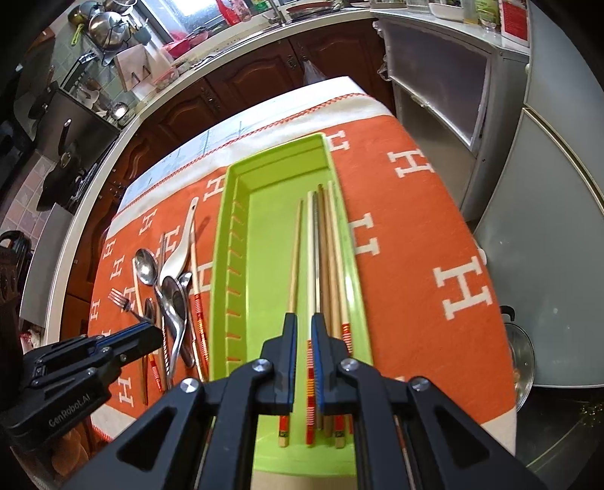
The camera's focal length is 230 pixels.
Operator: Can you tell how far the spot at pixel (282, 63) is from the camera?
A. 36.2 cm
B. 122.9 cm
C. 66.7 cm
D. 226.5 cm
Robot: C.
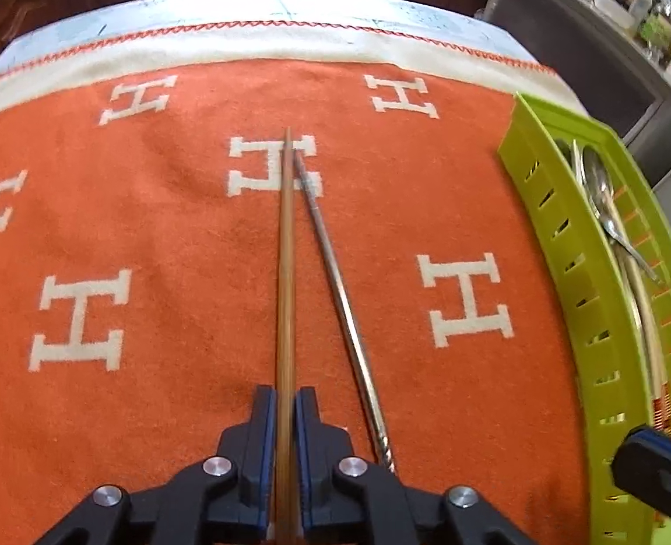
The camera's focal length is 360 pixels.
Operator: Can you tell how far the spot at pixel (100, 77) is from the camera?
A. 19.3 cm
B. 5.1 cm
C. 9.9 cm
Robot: A.
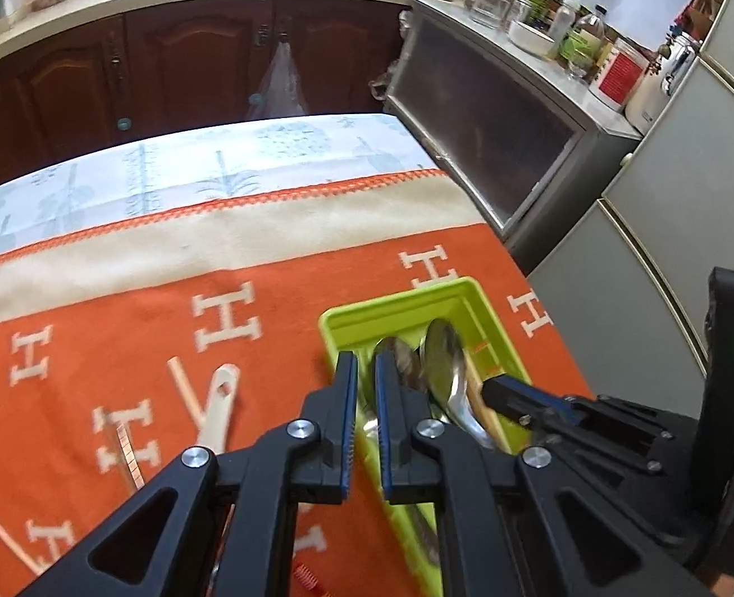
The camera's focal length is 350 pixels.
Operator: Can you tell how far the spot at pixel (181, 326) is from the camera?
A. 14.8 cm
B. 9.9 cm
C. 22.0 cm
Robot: C.
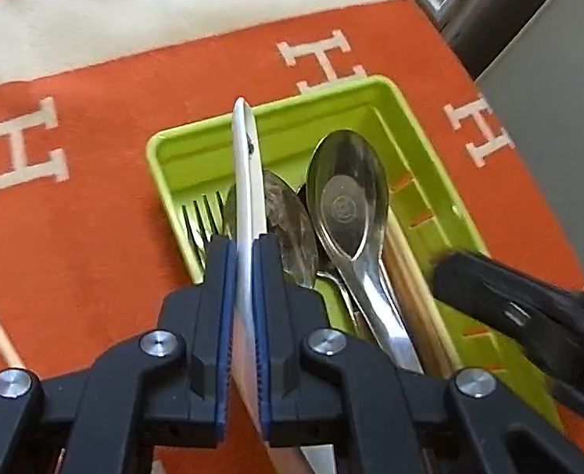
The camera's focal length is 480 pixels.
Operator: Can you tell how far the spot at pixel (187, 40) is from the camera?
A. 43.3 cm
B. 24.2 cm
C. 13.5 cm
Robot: B.
